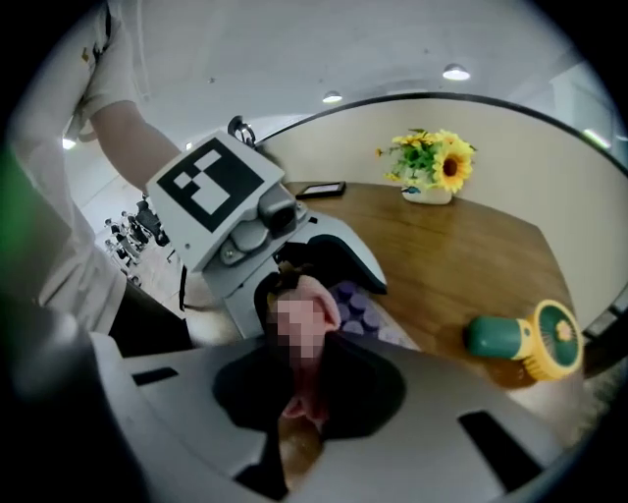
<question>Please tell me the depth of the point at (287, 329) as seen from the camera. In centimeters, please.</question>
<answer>about 9.0cm</answer>
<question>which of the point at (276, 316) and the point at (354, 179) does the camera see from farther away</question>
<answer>the point at (354, 179)</answer>
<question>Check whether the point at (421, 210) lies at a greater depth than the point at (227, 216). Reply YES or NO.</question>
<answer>YES</answer>
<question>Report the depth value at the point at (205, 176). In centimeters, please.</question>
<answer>about 7.5cm</answer>
